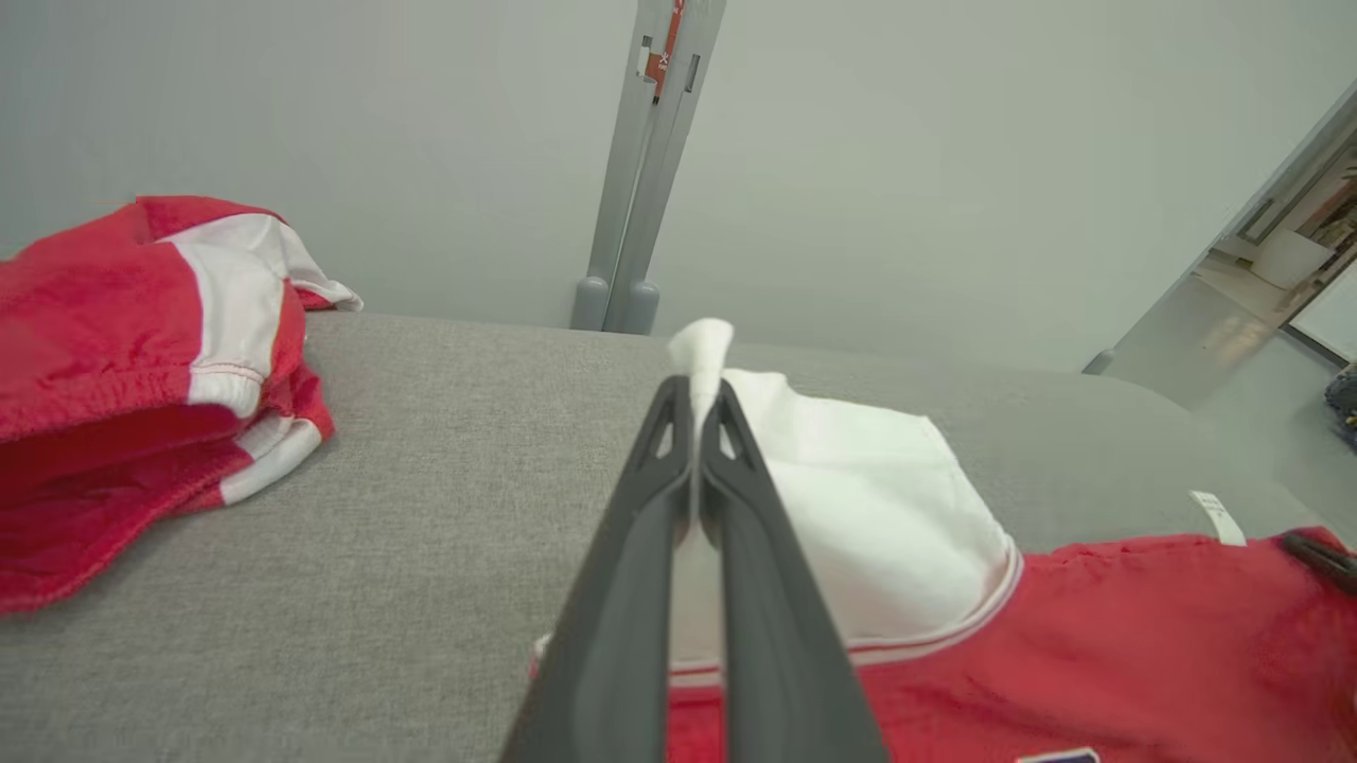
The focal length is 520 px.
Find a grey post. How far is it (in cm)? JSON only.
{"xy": [648, 170], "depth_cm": 55.9}
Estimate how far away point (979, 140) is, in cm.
62.0
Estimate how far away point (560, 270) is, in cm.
61.5
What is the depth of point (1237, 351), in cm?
261.5
